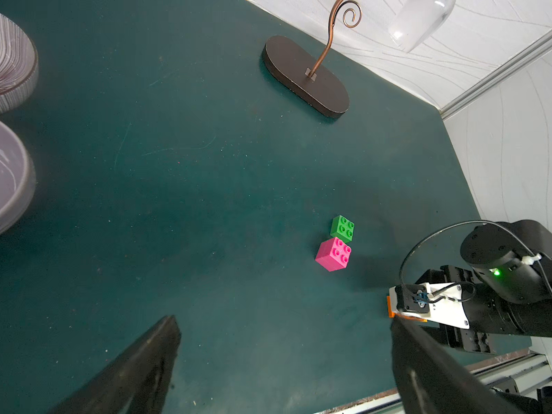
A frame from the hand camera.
The separation between the fingertips and the green brick located at (x=342, y=225) measures 30cm.
In camera coordinates, the pink brick located at (x=332, y=256) has a depth of 33cm.
The left/right gap between the gripper fingers and the pink brick located at (x=332, y=256) measures 6cm to the right.
